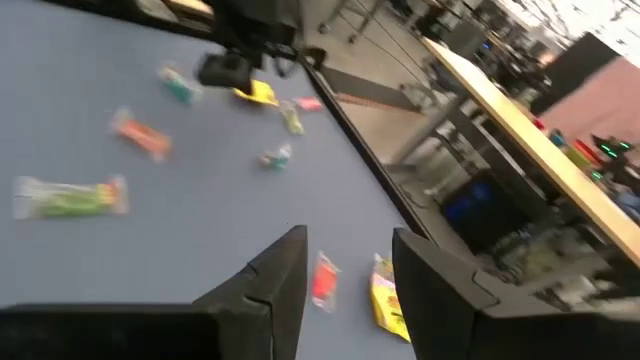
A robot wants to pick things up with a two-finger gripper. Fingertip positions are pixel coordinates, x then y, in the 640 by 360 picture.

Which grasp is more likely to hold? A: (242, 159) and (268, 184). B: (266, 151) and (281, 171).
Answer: B

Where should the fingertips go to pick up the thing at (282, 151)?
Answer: [[262, 149], [285, 173]]

